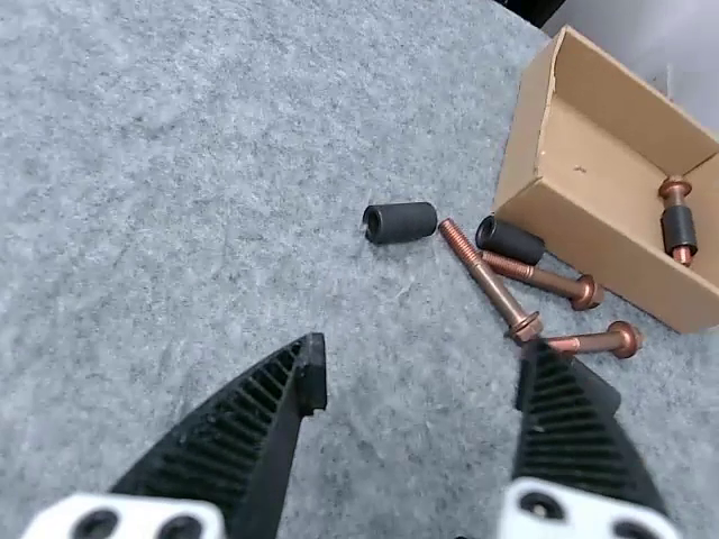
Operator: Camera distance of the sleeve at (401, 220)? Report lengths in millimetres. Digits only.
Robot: 259
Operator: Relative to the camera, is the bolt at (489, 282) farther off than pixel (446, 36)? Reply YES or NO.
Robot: NO
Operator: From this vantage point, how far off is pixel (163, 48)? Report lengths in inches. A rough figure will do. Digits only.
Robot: 11
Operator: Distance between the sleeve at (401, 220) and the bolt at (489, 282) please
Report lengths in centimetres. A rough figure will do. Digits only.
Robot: 6
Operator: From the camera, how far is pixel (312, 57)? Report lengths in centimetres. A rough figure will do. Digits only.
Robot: 33
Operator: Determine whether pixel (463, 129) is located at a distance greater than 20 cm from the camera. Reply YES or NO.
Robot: YES
